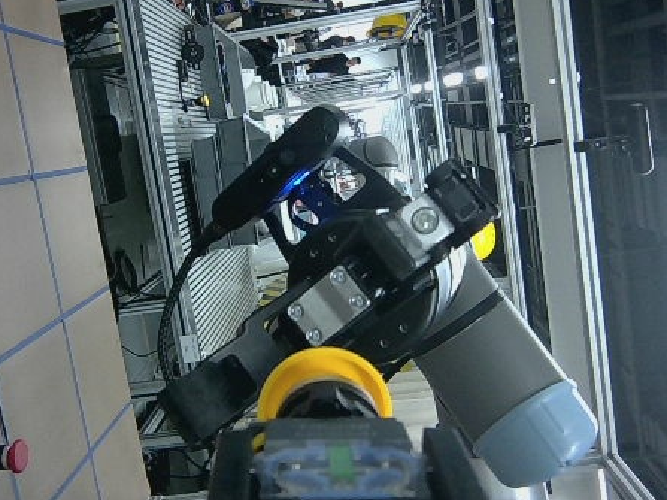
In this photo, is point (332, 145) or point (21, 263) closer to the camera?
point (332, 145)

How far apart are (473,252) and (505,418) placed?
98 mm

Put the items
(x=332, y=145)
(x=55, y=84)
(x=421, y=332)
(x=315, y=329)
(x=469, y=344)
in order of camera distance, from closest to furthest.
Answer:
(x=315, y=329), (x=421, y=332), (x=332, y=145), (x=469, y=344), (x=55, y=84)

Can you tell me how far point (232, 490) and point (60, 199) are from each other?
111.4cm

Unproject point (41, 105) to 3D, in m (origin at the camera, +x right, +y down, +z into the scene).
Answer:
(-0.482, -0.238, 1.113)

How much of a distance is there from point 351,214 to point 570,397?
0.639ft

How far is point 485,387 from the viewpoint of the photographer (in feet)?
1.337

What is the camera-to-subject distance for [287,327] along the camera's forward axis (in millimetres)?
274

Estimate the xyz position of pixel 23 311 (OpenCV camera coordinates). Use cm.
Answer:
(-44.2, 8.8, 97.4)

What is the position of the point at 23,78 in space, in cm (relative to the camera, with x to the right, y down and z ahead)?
(-49.1, -27.1, 106.4)

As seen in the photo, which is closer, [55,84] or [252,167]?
[252,167]

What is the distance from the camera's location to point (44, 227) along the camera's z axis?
42.18 inches

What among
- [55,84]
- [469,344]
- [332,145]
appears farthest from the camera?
[55,84]

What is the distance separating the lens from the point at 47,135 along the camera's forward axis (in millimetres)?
1119

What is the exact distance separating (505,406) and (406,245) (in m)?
0.185

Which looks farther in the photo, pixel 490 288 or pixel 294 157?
pixel 490 288

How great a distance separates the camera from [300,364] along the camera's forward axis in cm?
19.4

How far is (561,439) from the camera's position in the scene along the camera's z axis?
1.323ft

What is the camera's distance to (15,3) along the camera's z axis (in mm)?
1065

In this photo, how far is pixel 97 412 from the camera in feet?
3.855

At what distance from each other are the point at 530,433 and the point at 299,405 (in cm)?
26.3

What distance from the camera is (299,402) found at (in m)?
0.179

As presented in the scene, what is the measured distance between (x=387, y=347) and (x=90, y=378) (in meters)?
0.988
